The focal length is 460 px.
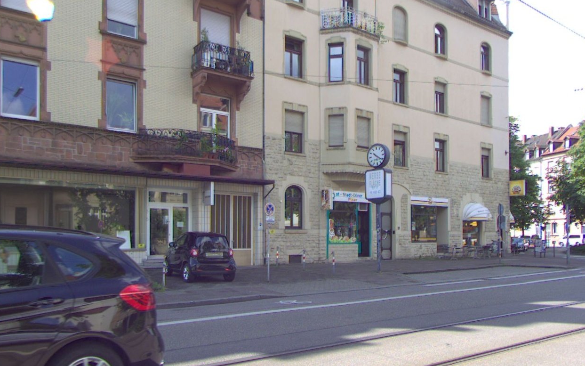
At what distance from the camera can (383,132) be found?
26.6 metres

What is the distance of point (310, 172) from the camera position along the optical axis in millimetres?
22912

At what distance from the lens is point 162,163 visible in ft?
58.6

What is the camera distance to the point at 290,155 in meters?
22.3

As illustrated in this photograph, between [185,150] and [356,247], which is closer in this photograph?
[185,150]

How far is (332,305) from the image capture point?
9806 millimetres

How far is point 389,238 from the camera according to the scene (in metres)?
26.4

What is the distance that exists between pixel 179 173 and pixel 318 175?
25.2ft

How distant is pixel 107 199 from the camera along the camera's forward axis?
72.5 feet

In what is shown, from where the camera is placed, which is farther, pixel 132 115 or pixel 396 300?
pixel 132 115

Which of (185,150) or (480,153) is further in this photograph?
(480,153)

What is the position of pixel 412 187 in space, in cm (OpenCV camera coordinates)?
(697, 30, 2772)

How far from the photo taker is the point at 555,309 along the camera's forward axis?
366 inches

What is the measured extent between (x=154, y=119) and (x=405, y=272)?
38.0ft

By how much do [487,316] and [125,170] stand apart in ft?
43.0

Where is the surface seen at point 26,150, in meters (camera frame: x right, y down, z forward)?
(-9.01, -1.06, 15.27)

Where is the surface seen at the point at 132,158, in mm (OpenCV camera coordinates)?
(-6128, -904, 17430)

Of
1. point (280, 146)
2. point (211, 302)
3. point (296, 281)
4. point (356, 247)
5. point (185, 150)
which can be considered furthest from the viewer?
point (356, 247)

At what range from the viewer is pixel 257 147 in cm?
2107

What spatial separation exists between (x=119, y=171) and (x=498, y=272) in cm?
1652

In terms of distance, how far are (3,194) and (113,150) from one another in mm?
3998

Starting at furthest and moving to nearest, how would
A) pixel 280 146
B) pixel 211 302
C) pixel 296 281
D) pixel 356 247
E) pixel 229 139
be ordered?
1. pixel 356 247
2. pixel 280 146
3. pixel 229 139
4. pixel 296 281
5. pixel 211 302

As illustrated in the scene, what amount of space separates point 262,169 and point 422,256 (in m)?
11.4
